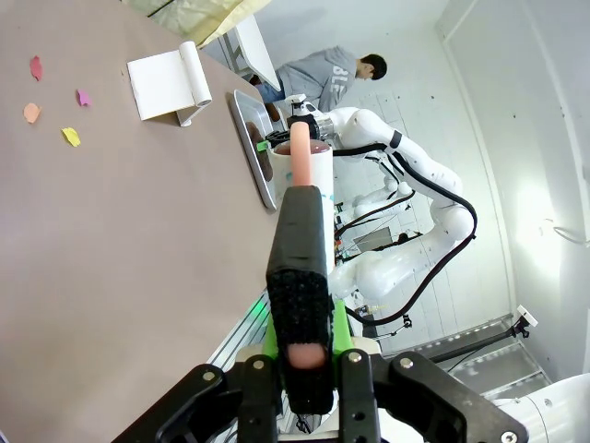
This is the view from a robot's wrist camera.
Operator: Point column 389, row 108 is how far from the camera, in inches?
Robot: Somewhere near 157.7 inches.
Operator: So how far away from us is point column 132, row 52 in this picture, in inches?
Robot: It's roughly 16.9 inches from the lens.
Operator: Guess how far point column 281, row 267 is from the lens. (in inches)
Robot: Roughly 3.7 inches from the viewpoint.
Operator: Looking at this photo, what's the depth of point column 481, row 237, in inches?
Robot: Its depth is about 157.0 inches.
Operator: What depth does the camera see point column 365, row 419 at, in inches?
Robot: It's roughly 3.0 inches from the lens.
